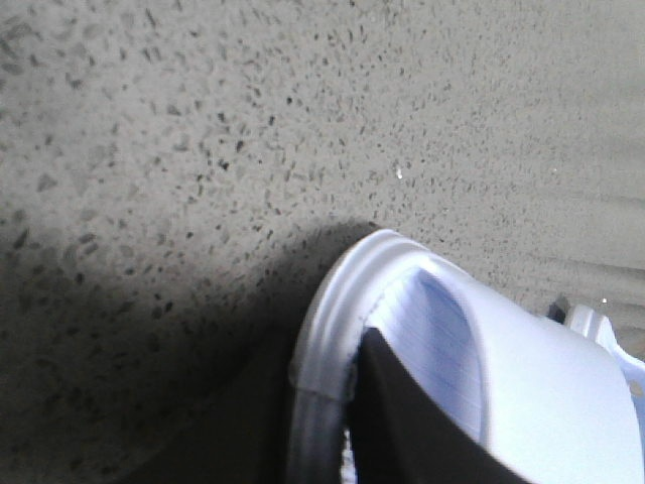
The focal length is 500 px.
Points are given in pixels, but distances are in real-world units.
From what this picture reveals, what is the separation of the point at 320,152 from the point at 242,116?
0.029m

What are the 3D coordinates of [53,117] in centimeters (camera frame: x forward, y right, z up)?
(8.6, -4.6, 1.8)

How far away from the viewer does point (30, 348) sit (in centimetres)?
8.7

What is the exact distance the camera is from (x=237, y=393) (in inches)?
3.23

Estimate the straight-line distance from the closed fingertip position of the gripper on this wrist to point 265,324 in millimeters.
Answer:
20

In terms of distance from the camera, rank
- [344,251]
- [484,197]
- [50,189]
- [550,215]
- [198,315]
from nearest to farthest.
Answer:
1. [50,189]
2. [198,315]
3. [344,251]
4. [484,197]
5. [550,215]

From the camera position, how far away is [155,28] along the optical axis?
9.9 cm

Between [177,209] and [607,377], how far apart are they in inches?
5.56

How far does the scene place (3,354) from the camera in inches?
3.29

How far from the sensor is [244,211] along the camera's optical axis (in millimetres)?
119

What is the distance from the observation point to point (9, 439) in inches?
3.35

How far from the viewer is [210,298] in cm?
11.4

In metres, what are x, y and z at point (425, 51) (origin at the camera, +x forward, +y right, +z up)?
(0.175, 0.036, 0.059)

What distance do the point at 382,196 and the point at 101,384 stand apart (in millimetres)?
99

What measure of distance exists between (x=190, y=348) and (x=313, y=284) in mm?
41

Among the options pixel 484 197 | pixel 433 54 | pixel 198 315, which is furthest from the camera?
pixel 484 197

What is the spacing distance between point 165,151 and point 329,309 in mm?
47

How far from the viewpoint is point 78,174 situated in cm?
9.0

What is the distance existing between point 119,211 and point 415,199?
0.362 feet

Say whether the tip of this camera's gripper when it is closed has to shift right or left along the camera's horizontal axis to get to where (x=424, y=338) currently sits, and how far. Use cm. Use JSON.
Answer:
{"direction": "right", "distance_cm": 2.9}

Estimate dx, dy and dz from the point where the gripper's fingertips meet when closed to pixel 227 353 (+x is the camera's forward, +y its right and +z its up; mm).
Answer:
(3, -23, 1)

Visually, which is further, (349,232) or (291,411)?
(349,232)

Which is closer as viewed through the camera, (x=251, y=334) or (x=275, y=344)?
(x=275, y=344)

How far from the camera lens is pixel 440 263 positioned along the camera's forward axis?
14.4 cm

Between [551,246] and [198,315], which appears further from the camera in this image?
[551,246]

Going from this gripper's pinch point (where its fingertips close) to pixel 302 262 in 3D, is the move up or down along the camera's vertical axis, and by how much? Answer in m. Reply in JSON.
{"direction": "up", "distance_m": 0.022}

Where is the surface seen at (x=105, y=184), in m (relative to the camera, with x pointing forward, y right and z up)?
(0.094, -0.041, 0.007)
